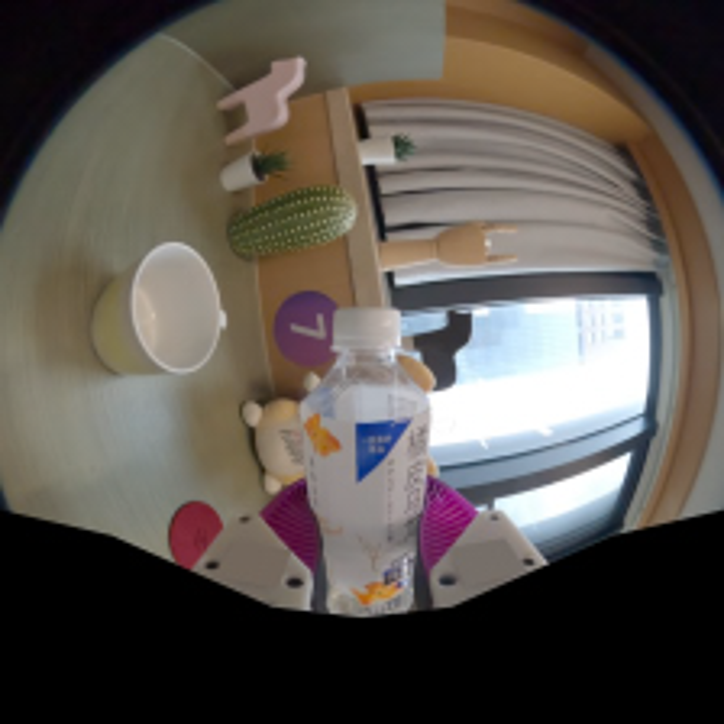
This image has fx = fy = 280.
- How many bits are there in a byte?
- Eight bits
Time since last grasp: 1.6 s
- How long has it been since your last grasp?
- 1.6 s
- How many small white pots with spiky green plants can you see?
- There are two small white pots with spiky green plants.
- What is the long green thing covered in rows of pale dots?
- It is a cactus, probably a decorative one.
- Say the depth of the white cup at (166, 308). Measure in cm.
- about 19.6 centimeters
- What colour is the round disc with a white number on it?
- Purple
